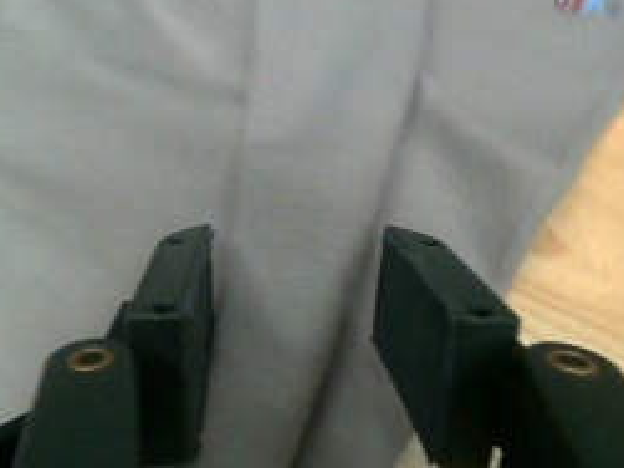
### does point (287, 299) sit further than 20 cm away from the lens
Nope.

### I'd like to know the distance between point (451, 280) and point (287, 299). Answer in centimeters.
Approx. 3.0 cm.

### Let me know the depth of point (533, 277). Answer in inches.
Approx. 5.2 in.

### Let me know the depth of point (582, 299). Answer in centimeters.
Approx. 13.2 cm.

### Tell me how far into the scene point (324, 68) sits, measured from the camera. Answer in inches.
Approx. 5.3 in.

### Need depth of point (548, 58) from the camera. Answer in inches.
Approx. 6.4 in.

